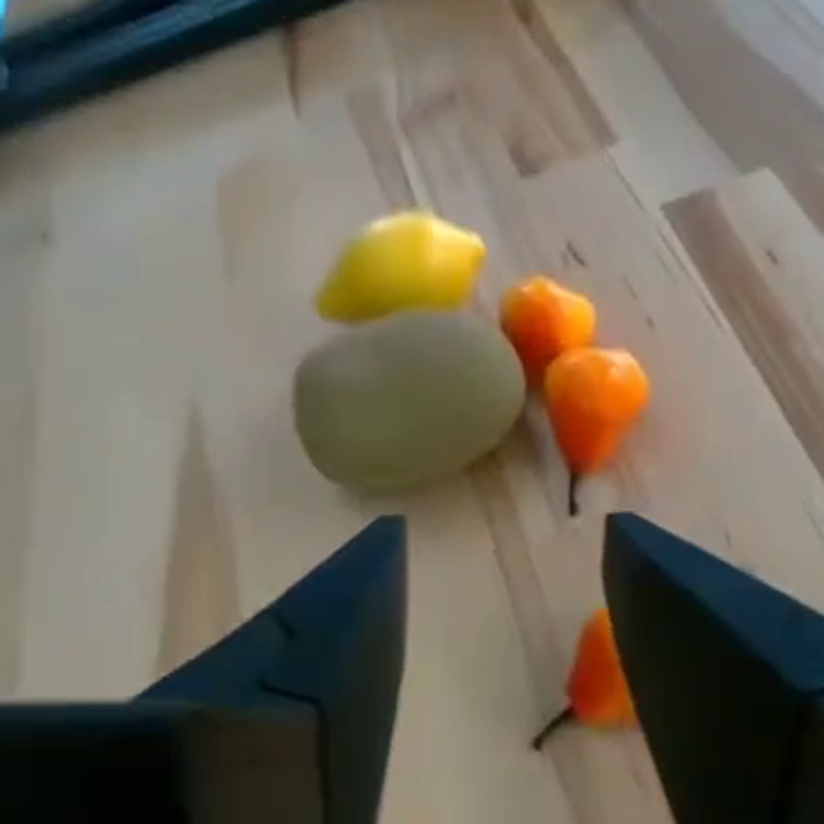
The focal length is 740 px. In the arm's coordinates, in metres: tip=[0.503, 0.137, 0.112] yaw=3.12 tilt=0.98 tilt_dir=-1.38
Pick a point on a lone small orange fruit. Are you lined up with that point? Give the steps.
Lone small orange fruit: pixel (598, 667)
Spot straight below the gripper: (606, 691)
Offset right in the image: about -0.001 m
Offset up in the image: about 0.006 m
Image right, in the arm's axes = (cos(yaw), sin(yaw)) = (cos(3.12), sin(3.12)) = (-1.000, 0.022)
Image up, in the arm's axes = (-sin(yaw), cos(yaw)) = (-0.022, -1.000)
Move = offset right * image right + offset up * image up = -0.001 * (-1.000, 0.022) + 0.006 * (-0.022, -1.000) = (0.001, -0.006) m
New position = tip + move = (0.503, 0.137) + (0.001, -0.006) = (0.504, 0.131) m
Length of the move = sqrt(0.001^2 + (-0.006)^2) = 0.006 m
Lined up (within 0.02 m)? 0.006 < 0.02, so yes
